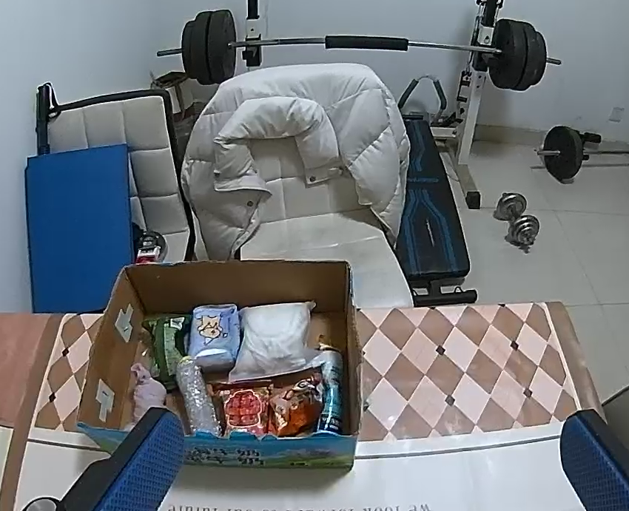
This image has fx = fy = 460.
Where in the image can you see the open cardboard box?

(x=108, y=350)

Depth to the blue tissue pack, please. In m, please. Leave out the unit.

0.63

Find the white soft bag and give the pixel.

(x=275, y=329)

